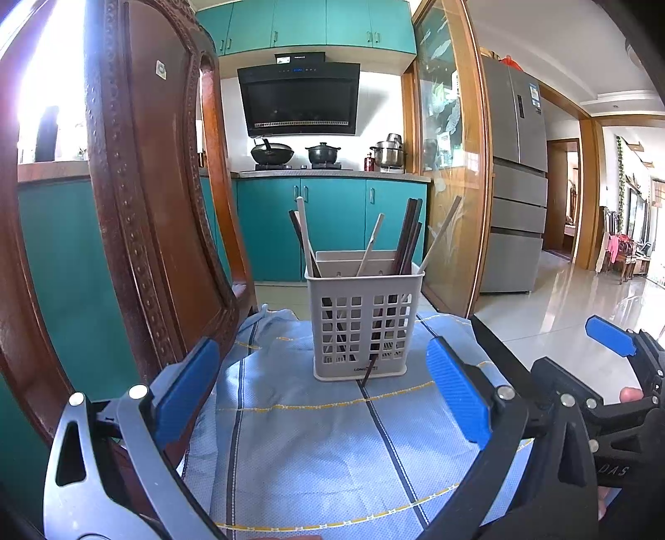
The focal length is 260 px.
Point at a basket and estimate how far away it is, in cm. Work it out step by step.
Position in the image: (363, 317)
Edge pixels: (311, 316), (415, 314)
Apparent size = √((415 − 311)² + (316 − 314)²) = 104 px
Real size ≈ 13.2 cm
Distance from the camera = focal length × real size ÷ apparent size = 260 × 13.2 ÷ 104 = 33.0 cm
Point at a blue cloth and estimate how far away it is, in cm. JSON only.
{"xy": [289, 452], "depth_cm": 21.5}
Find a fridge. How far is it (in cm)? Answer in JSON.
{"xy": [509, 209], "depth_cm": 140.7}
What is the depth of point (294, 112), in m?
1.742
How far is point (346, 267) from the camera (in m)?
0.355
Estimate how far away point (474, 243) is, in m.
1.048
